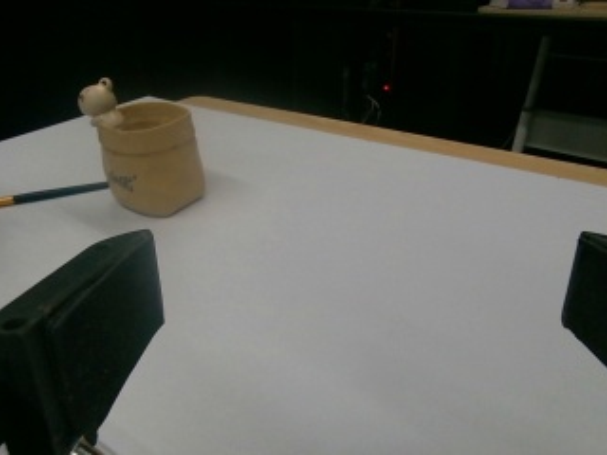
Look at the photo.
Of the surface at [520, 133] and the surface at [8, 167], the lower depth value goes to the surface at [8, 167].
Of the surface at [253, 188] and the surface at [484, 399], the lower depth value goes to the surface at [484, 399].
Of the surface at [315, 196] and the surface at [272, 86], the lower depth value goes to the surface at [315, 196].
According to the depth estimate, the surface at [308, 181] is 395 millimeters from the camera.
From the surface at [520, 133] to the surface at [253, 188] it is 1471 millimeters.
